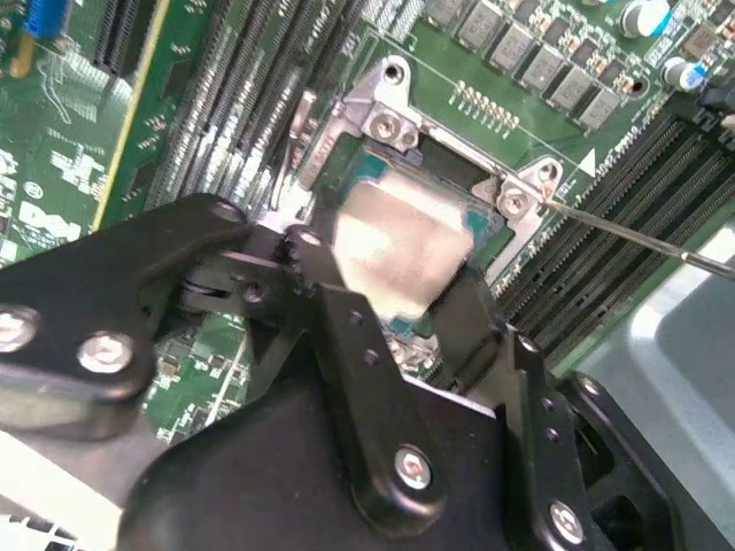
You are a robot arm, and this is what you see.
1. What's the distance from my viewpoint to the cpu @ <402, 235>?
It's roughly 5.5 in from the lens.
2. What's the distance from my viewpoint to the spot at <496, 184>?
It's roughly 5.6 in from the lens.
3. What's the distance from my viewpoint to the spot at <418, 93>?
It's roughly 5.1 in from the lens.
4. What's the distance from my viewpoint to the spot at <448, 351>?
It's roughly 5.3 in from the lens.
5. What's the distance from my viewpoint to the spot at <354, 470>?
It's roughly 2.4 in from the lens.
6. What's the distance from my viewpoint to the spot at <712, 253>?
It's roughly 6.1 in from the lens.
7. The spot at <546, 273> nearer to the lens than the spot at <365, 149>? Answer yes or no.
No.
